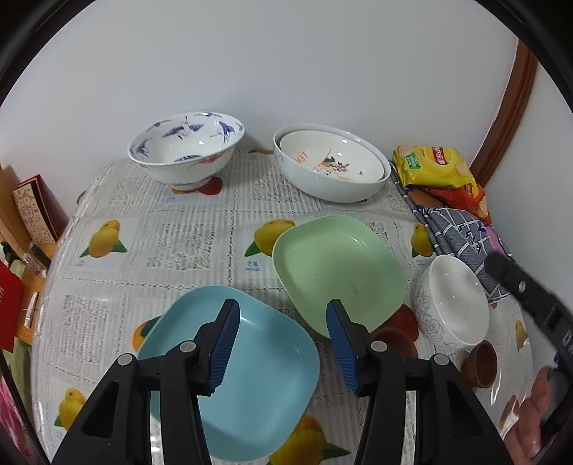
What's the camera-distance offset of the large white bowl at (333, 179) beyond the blue square plate at (251, 379), in centimeters? Number only.
9.0
What's the camera depth reading for point (424, 344), in centimeters? Number only.
21.5
Figure out the depth difference between the lemon-print bowl at (333, 161) and the closer small brown dish at (398, 340)
(in centimeters) Number only.
20.1
How far apart, point to point, are the blue-and-white crane-pattern bowl at (186, 150) and the small brown dish at (398, 340), in centimeters? Number only.
42.0
Can you tell how far the blue-and-white crane-pattern bowl at (186, 150) is from the camera, in centimeters? Number only.
33.7
